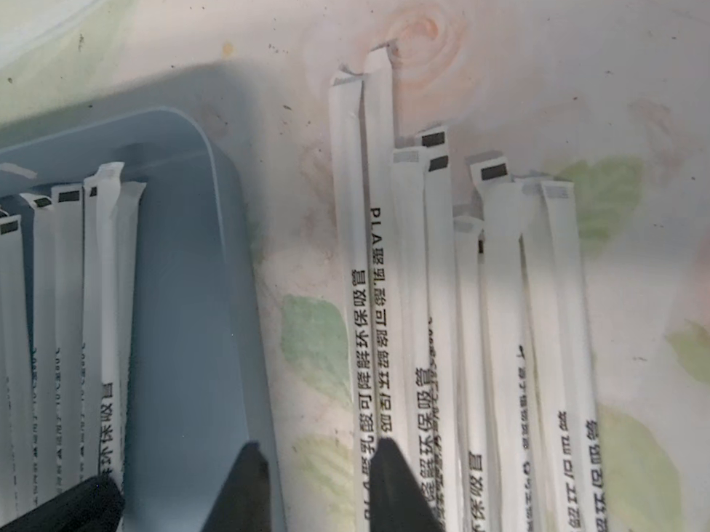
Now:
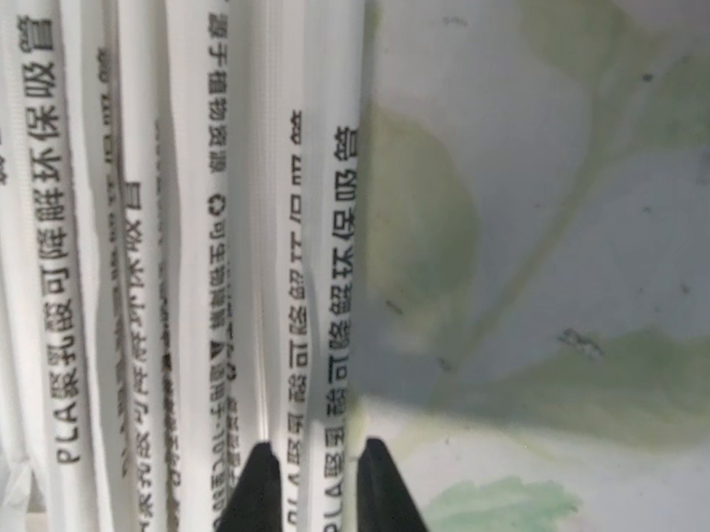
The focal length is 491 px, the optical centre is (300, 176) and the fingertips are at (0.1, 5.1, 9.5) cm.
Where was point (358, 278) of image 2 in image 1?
[610, 513]
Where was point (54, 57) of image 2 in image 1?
[432, 387]
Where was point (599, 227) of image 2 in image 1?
out of view
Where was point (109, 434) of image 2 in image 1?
out of view
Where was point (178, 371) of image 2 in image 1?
out of view
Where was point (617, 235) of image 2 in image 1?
out of view
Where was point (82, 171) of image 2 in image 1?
[450, 448]
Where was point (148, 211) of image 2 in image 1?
[486, 472]
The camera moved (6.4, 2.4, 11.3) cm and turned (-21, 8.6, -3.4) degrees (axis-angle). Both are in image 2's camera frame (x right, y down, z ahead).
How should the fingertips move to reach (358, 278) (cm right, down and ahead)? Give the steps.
Match in image 1: (610, 513)
Lens distortion: small, but non-square pixels can throw off triangulation
Depth ≈ 10.5 cm
Right of the camera ≈ 1.2 cm
Down from the camera ≈ 2.0 cm
From the fingertips = (right, down, depth) - fingertips = (1.2, 2.0, 10.5) - (0.1, 5.1, 9.5) = (1.1, -3.1, 1.0) cm
Would closing now pinch that exact spot? no
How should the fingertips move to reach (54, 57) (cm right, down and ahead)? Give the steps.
Match in image 1: (432, 387)
Lens distortion: small
With the camera's turn undone = (432, 387) rotated by (21, -8.6, 3.4) degrees = (341, 197)
Shift in x = 341 - 54 = 287 px
Pixels from centre = 341 - 300 = 41 px
Depth = (focal length * move right - pixels from centre * move ahead) / shift = (491 * 6.4 - 41 * 11.3) / 287 = (3142.4 - 463.3) / 287 = 2679.1 / 287 = 9.3 cm
Right of the camera ≈ -4.7 cm
Down from the camera ≈ -2.1 cm
From the fingertips = (right, down, depth) - fingertips = (-4.7, -2.1, 9.3) - (0.1, 5.1, 9.5) = (-4.8, -7.2, -0.2) cm
Would closing now pinch that exact spot? no
